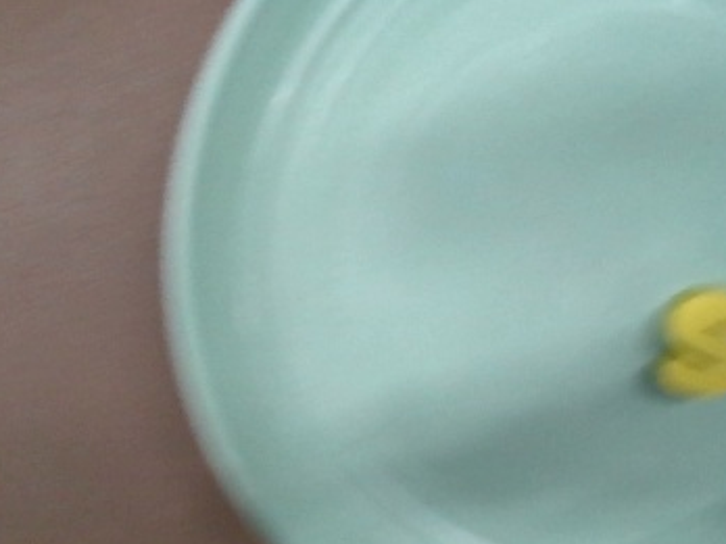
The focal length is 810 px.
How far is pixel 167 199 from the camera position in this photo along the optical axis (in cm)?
19.4

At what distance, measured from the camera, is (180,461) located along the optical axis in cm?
20.6

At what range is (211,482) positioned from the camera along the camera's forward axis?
206mm

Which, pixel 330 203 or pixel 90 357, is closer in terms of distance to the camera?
pixel 330 203

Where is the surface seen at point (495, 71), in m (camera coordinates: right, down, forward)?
(0.029, -0.043, 0.176)

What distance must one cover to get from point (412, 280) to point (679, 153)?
0.07 meters

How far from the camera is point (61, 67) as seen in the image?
0.19 metres

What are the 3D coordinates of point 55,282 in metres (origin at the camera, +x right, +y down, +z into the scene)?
(-0.074, 0.003, 0.200)

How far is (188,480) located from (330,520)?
4.2 centimetres

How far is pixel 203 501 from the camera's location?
208mm

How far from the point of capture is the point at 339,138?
178 millimetres

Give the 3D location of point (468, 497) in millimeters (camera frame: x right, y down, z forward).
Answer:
(26, 55, 194)

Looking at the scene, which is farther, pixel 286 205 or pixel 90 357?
pixel 90 357

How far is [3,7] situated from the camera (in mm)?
190

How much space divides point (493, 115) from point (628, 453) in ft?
0.28

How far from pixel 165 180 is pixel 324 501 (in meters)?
0.08

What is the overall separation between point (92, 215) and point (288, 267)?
51 mm

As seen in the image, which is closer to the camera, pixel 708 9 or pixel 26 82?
pixel 708 9

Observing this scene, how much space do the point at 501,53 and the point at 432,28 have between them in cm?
1.6

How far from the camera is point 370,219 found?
183 millimetres

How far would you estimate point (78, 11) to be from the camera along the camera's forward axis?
0.19 metres
